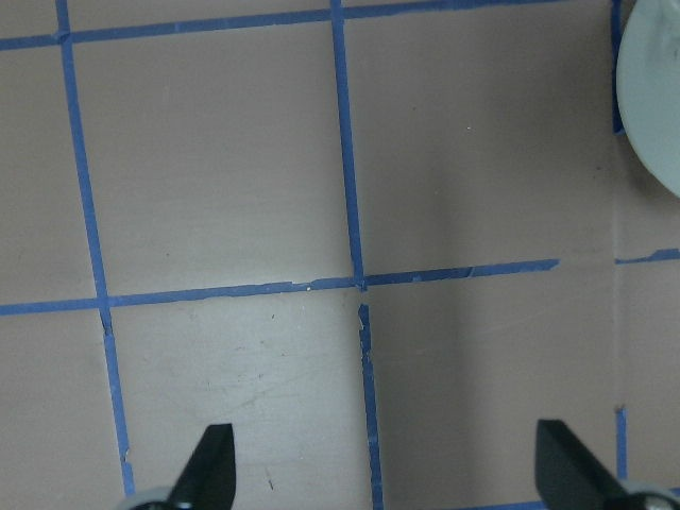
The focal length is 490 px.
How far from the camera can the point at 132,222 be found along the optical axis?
44.9 cm

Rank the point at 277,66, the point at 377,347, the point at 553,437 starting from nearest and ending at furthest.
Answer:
the point at 553,437, the point at 277,66, the point at 377,347

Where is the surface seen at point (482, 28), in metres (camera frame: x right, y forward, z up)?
(0.122, 0.431, 0.200)

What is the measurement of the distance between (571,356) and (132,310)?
1.358 feet

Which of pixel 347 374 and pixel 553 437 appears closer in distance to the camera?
pixel 553 437

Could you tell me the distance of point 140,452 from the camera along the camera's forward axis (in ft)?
1.557

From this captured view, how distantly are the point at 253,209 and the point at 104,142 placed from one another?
14.5 cm

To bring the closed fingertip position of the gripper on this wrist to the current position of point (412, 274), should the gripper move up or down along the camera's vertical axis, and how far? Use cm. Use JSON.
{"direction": "up", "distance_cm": 4.1}

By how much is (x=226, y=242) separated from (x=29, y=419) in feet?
0.845

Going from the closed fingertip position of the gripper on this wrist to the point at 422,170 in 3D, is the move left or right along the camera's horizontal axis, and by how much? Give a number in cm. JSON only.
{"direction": "right", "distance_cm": 5.9}

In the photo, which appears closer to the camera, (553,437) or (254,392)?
(553,437)

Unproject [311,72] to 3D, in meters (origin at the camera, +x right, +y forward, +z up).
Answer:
(-0.027, 0.434, 0.162)

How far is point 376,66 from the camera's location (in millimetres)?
434

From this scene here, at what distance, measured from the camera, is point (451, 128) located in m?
0.441

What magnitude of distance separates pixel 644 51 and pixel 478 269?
8.90 inches

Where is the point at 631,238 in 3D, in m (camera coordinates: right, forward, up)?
(0.266, 0.453, 0.017)

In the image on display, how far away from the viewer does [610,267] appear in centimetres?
45.6

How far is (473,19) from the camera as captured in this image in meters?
0.430

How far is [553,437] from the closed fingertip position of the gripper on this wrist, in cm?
5.3

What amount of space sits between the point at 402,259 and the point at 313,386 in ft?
0.479

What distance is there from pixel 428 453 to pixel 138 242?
338mm

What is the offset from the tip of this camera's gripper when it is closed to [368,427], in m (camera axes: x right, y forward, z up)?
(0.012, 0.313, -0.106)

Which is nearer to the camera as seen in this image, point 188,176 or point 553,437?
point 553,437

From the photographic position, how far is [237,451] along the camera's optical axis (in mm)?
475

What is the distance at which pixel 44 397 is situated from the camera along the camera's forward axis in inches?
18.41

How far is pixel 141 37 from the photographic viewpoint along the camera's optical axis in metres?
0.430

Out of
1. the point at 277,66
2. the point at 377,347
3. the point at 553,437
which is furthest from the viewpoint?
the point at 377,347
